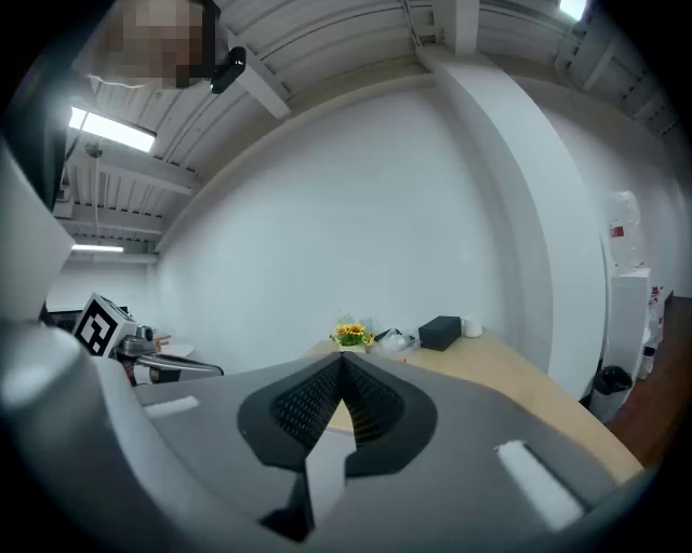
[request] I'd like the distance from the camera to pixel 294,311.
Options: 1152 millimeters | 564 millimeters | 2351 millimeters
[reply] 1152 millimeters
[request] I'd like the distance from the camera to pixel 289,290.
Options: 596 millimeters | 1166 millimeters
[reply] 1166 millimeters
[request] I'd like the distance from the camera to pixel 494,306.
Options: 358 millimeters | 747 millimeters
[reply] 747 millimeters
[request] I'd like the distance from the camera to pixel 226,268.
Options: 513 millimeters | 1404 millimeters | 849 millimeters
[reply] 1404 millimeters
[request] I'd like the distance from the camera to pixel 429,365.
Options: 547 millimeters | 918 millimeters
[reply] 547 millimeters
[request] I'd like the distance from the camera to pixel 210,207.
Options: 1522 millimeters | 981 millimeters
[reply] 1522 millimeters
